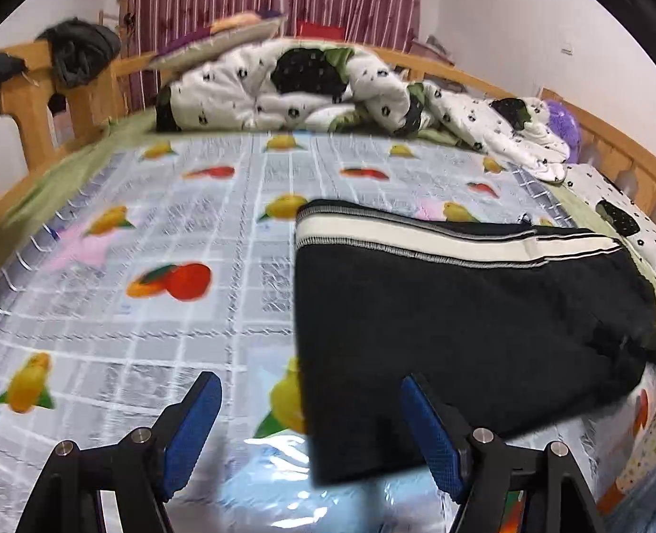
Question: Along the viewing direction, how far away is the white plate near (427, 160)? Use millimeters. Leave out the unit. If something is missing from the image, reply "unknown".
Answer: unknown

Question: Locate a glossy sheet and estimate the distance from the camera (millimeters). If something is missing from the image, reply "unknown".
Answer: (278, 450), 140 mm

